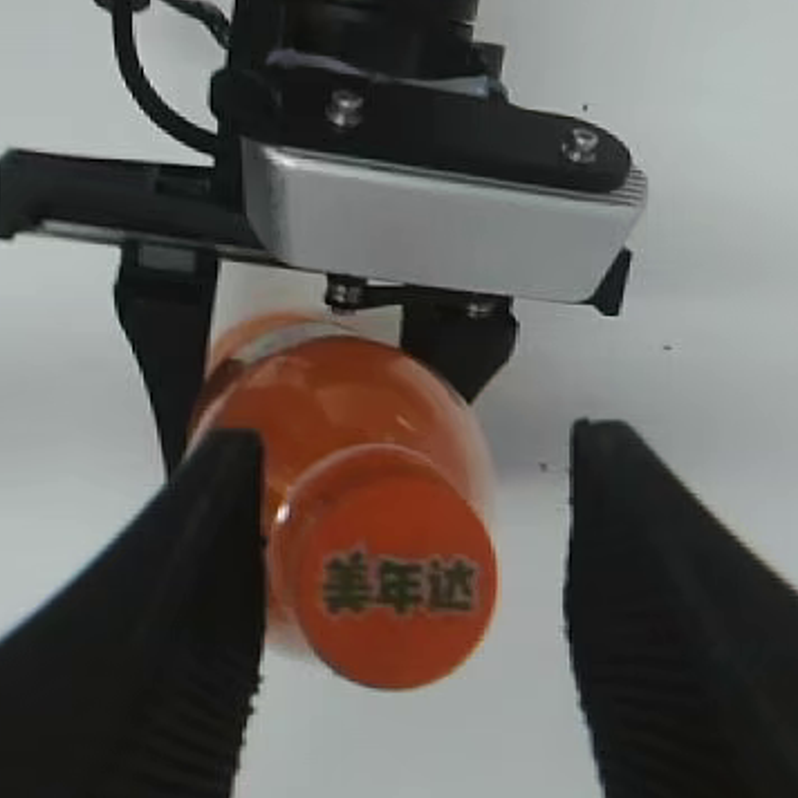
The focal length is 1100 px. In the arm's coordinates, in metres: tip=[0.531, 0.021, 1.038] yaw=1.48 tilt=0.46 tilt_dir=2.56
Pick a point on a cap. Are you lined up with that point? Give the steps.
Cap: at (379, 592)
Going straight down, the gripper lands at: (318, 413)
Offset right in the image ≈ 0.003 m
Offset up in the image ≈ -0.020 m
Image right, in the arm's axes = (cos(yaw), sin(yaw)) = (cos(1.48), sin(1.48)) = (0.091, 0.996)
Image up, in the arm's axes = (-sin(yaw), cos(yaw)) = (-0.996, 0.091)
Move = offset right * image right + offset up * image up = 0.003 * (0.091, 0.996) + (-0.020) * (-0.996, 0.091) = (0.020, 0.001) m
Target = tip + move = (0.531, 0.021) + (0.020, 0.001) = (0.551, 0.022) m
Distance to move = sqrt(0.020^2 + 0.001^2) = 0.02002 m
Lined up (within 0.02 m)? 0.02002 >= 0.02, so no
